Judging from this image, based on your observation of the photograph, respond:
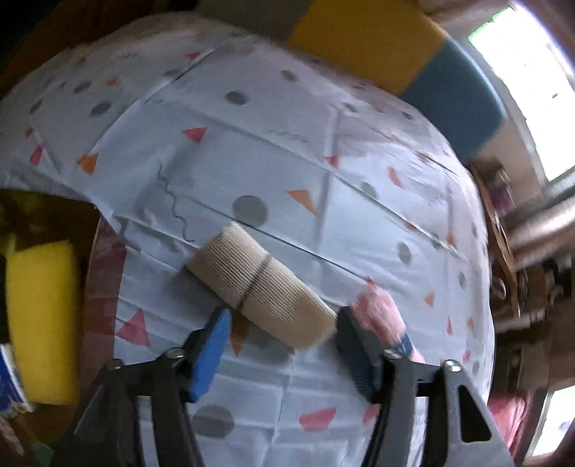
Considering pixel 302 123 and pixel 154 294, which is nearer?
pixel 154 294

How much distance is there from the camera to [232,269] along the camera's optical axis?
130mm

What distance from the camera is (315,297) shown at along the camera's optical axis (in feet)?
0.462

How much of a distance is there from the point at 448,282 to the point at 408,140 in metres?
0.285

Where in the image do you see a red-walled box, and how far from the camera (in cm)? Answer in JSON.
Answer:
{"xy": [104, 280], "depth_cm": 9.4}

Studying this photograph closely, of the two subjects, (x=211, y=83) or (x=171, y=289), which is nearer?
(x=171, y=289)

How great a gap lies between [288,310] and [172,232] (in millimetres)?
100

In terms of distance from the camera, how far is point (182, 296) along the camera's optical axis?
0.139m

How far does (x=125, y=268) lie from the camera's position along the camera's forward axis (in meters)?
0.126

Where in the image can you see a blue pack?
(11, 381)

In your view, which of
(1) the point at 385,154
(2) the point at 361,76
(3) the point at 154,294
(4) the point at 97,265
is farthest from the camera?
(2) the point at 361,76

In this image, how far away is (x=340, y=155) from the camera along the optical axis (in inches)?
10.65

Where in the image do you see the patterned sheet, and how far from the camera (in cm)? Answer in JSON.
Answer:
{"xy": [323, 151], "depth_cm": 26.1}

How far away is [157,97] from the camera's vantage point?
0.586 ft

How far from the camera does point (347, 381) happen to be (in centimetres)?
17.0

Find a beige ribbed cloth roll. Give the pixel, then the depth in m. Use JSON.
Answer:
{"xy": [259, 284], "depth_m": 0.133}

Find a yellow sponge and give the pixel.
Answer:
(43, 316)

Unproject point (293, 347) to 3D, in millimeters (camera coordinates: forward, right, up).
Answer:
(161, 9, -76)

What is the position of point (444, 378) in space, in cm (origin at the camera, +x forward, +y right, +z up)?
(5.2, 5.6, -4.4)

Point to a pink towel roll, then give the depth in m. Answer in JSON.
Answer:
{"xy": [377, 309], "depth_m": 0.164}

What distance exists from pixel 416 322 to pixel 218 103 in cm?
36.2

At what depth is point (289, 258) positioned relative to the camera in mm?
184

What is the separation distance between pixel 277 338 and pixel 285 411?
2.45 inches
